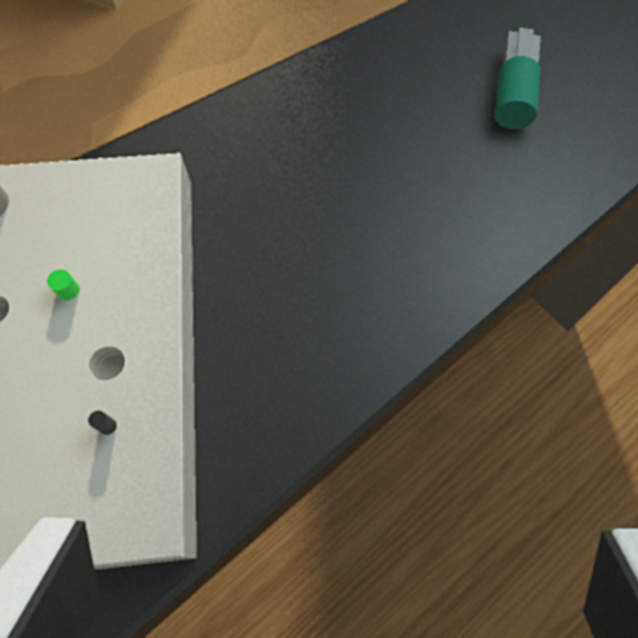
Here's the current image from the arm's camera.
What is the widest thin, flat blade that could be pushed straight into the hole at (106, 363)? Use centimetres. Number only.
1.0
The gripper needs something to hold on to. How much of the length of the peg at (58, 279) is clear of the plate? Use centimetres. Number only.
0.7
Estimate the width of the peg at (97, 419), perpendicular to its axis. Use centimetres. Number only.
0.5
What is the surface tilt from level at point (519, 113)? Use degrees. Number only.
90
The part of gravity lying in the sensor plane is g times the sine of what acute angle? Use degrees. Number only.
22
